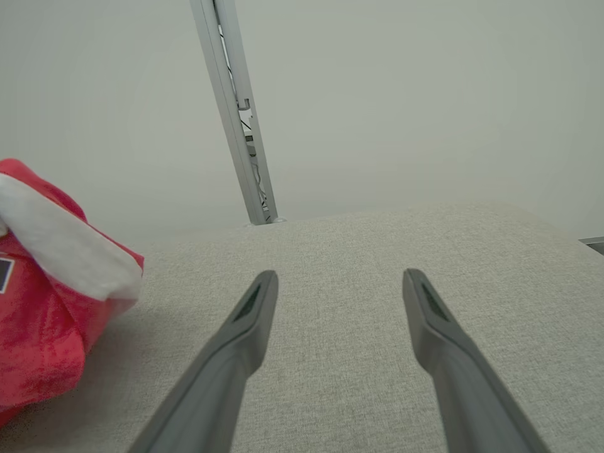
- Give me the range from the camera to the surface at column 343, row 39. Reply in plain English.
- By my estimate, the surface at column 343, row 39 is 0.600 meters from the camera.
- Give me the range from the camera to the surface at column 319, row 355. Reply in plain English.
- By my estimate, the surface at column 319, row 355 is 0.213 meters from the camera.
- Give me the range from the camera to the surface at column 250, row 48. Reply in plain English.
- By my estimate, the surface at column 250, row 48 is 0.613 meters from the camera.
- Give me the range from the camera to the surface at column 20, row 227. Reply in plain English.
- By my estimate, the surface at column 20, row 227 is 0.151 meters from the camera.
